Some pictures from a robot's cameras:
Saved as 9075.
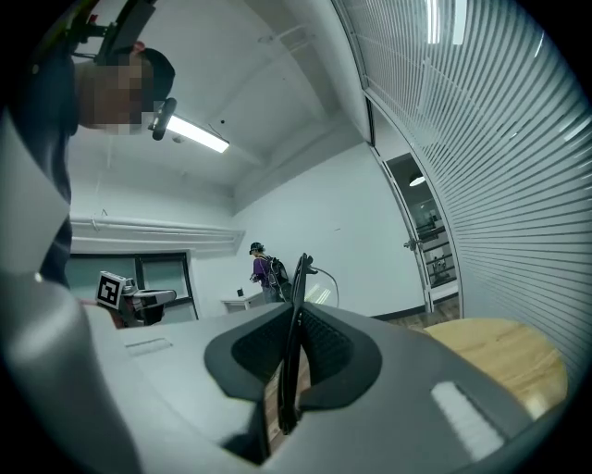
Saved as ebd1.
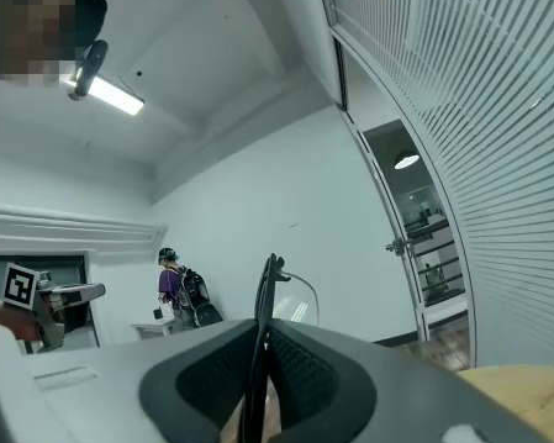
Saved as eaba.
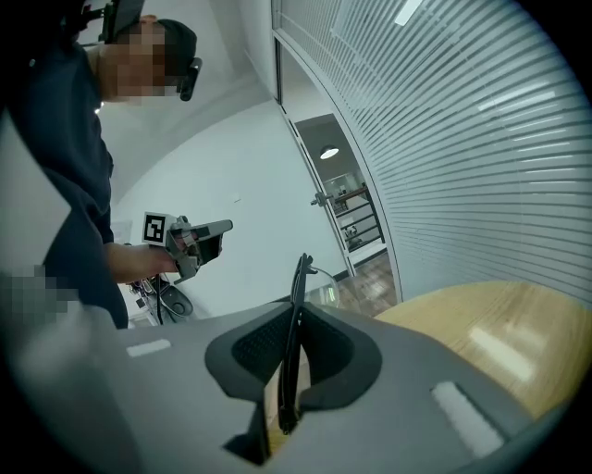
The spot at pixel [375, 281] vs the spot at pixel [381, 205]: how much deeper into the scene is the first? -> 0.76 meters.
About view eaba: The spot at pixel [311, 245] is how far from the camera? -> 1.63 meters.
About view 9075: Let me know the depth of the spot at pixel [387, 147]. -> 1.70 meters.
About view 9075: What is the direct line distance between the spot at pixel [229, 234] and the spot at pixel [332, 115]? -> 3.05 meters.
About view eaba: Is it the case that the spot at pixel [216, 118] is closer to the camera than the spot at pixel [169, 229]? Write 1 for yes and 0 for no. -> 0
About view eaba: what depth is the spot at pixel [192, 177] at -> 1.42 meters.
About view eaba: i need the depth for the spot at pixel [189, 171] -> 1.41 meters.
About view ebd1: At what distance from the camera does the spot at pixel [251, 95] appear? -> 2.28 meters.
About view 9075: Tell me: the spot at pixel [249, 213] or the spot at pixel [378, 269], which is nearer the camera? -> The spot at pixel [378, 269].
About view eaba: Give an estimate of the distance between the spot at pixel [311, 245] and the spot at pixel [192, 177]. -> 1.70 meters.
